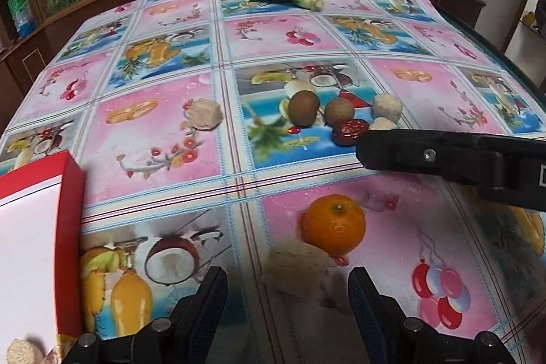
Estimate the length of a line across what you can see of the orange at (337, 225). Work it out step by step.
Real span ≈ 3.2 cm
Edges: (307, 208), (362, 239)
Span in pixels = √((362 - 307)² + (239 - 208)²) = 63 px
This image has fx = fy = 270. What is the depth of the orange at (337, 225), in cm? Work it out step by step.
Distance from the camera = focal length · real span / span in pixels = 270 · 3.2 / 63 = 13.7 cm
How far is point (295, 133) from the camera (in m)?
0.194
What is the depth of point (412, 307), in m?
0.130
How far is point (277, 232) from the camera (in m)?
0.152
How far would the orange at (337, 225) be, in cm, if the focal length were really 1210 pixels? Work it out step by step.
Distance from the camera = focal length · real span / span in pixels = 1210 · 3.2 / 63 = 61.5 cm
